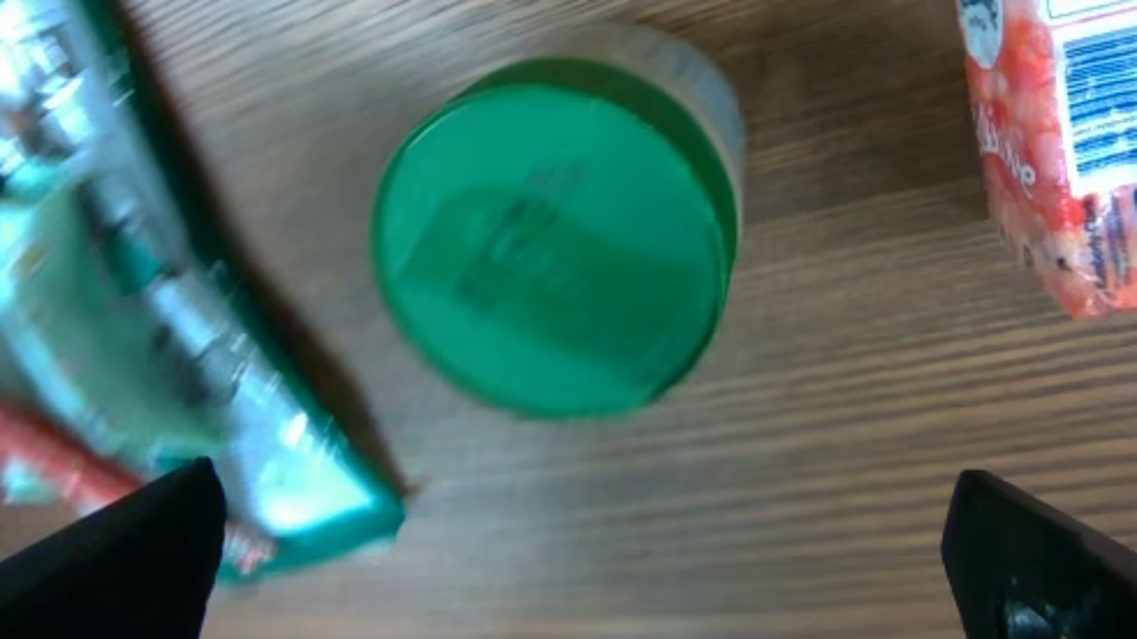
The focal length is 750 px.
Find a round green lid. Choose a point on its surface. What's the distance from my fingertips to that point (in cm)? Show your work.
Where the fingertips would meet: pixel (581, 505), depth ≈ 9.5 cm
Round green lid: pixel (556, 234), depth ≈ 13.0 cm
Forward = object depth - fingertip depth = 13.0 - 9.5 = 3.5 cm
Right of the fingertips ≈ -0.4 cm
Down from the fingertips ≈ -3.4 cm
Distance = √(forward² + right² + down²) = √(3.5² + (-0.4)² + (-3.4)²) = 4.9 cm
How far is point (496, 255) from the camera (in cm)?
13.5
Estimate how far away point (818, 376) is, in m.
0.221
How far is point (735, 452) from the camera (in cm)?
23.8
